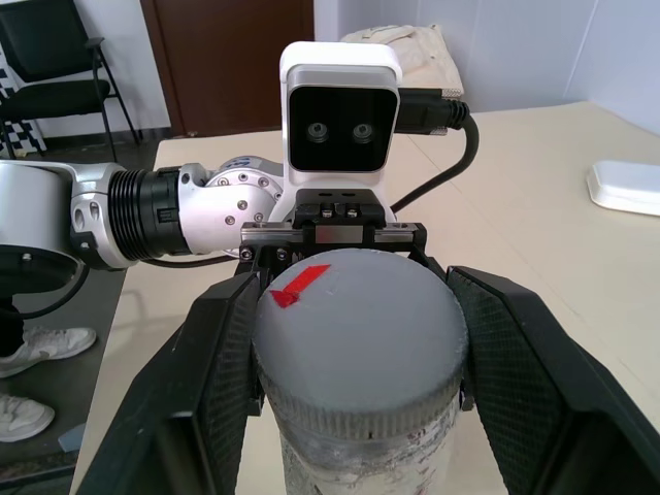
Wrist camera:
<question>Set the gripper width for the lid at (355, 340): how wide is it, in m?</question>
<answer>0.044</answer>
